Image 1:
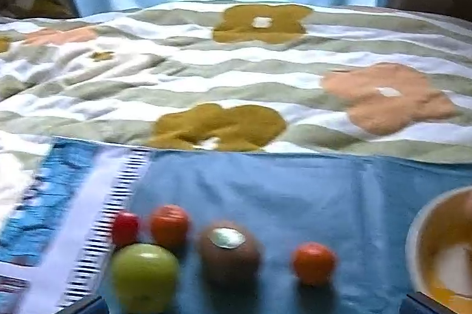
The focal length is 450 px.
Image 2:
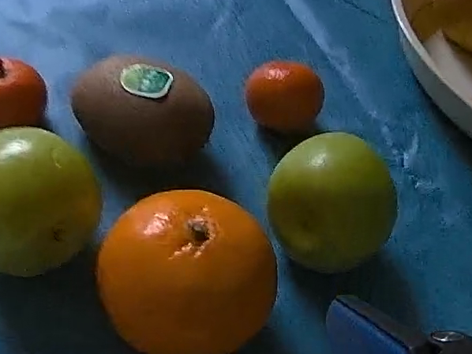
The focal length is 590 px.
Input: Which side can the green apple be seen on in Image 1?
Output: left
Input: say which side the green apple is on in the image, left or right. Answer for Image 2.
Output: left
